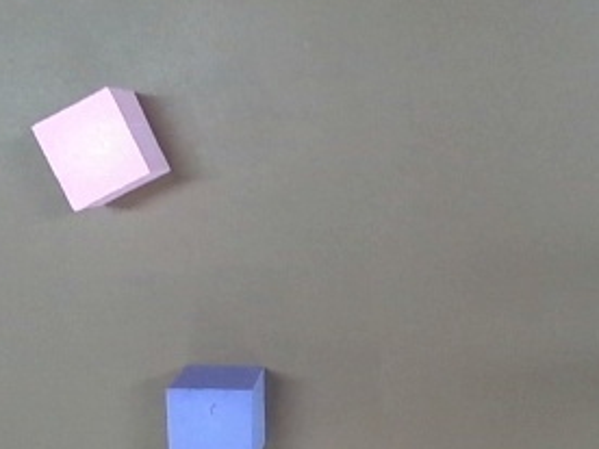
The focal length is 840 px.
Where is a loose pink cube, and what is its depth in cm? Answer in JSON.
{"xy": [98, 146], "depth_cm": 55.7}
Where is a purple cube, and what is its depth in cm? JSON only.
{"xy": [215, 417], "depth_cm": 58.0}
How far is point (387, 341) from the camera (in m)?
0.624
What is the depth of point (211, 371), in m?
0.623
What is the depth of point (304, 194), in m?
0.610
